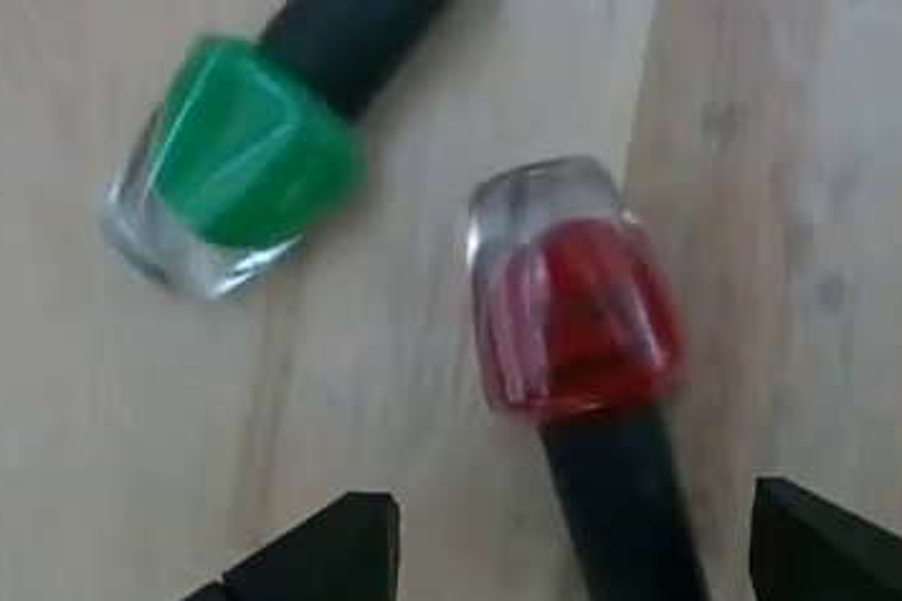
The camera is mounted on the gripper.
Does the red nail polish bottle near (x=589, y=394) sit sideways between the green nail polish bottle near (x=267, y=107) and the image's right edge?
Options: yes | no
yes
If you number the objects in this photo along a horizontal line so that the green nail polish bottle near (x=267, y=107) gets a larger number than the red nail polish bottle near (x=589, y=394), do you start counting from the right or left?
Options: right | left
right
